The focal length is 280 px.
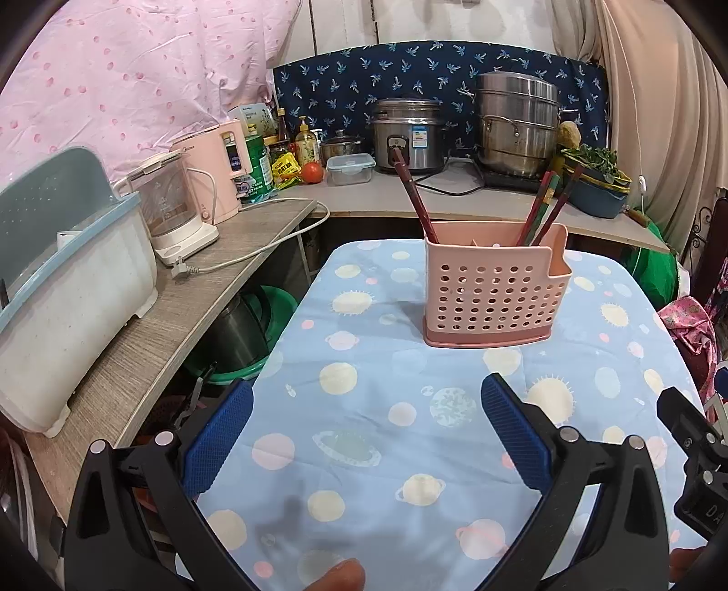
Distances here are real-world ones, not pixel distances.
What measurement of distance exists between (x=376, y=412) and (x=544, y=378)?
0.677ft

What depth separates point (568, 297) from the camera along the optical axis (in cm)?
37.9

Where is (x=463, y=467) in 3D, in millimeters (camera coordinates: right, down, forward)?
(95, 165, 219)

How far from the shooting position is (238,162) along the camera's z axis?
0.614 meters

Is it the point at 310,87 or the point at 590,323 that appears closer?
the point at 590,323

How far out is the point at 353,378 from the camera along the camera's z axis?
12.62 inches

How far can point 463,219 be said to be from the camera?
1.928 feet

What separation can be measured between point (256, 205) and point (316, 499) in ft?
2.161

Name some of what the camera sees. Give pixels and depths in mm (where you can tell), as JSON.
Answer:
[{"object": "pink perforated utensil holder", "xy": [494, 291], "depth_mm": 287}, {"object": "wooden counter", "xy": [181, 309], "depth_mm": 352}, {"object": "blue planet-print cloth", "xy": [387, 409], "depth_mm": 283}, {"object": "white dish bin", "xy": [59, 291]}, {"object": "rice cooker", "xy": [406, 132], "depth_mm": 748}]

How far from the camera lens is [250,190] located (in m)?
0.732

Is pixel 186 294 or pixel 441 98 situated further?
pixel 441 98

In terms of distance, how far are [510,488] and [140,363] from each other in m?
0.446

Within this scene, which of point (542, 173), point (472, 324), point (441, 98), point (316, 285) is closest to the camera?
point (472, 324)

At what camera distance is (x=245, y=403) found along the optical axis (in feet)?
0.323

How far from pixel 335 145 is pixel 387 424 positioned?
99.7cm

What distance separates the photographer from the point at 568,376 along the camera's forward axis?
10.58 inches

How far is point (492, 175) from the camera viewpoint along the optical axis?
0.703 metres

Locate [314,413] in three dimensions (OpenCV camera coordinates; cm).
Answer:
(-5.6, 13.1, 28.7)
